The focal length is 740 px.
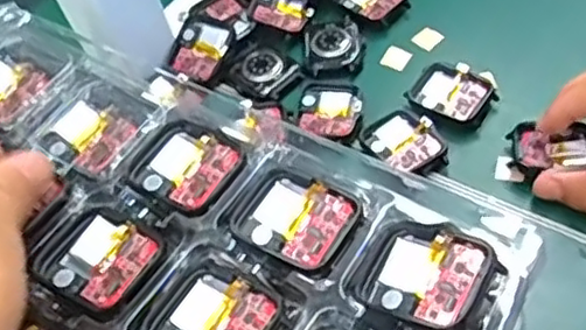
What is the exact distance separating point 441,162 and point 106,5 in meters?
0.202

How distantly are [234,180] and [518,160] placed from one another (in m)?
0.165

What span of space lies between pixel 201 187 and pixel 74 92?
0.305 ft

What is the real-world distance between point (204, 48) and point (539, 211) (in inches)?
8.88

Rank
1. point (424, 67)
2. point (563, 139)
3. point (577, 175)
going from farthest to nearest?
1. point (424, 67)
2. point (563, 139)
3. point (577, 175)

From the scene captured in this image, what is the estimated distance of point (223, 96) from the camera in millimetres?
451

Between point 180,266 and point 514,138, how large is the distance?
212 millimetres

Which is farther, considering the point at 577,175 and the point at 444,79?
the point at 444,79

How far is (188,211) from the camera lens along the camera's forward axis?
0.288m

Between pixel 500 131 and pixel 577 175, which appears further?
pixel 500 131

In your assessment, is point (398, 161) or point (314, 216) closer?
point (314, 216)

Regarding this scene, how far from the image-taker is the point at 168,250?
27.7cm

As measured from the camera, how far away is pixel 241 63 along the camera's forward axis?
46.5 cm

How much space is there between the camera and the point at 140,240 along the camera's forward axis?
11.09 inches

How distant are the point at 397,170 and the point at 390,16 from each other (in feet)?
0.408

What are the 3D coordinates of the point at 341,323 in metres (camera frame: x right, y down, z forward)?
(0.016, 0.053, 0.244)

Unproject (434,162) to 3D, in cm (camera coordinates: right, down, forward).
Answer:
(7.7, -0.1, 39.8)

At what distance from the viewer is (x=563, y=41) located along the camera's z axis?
453 millimetres

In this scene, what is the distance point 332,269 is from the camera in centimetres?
26.2

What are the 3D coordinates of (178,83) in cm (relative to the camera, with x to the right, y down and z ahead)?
(-6.8, -4.9, 46.0)

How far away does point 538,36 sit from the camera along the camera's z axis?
0.456 metres

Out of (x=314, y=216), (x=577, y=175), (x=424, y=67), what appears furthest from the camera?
(x=424, y=67)

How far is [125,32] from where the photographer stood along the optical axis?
43.7 centimetres
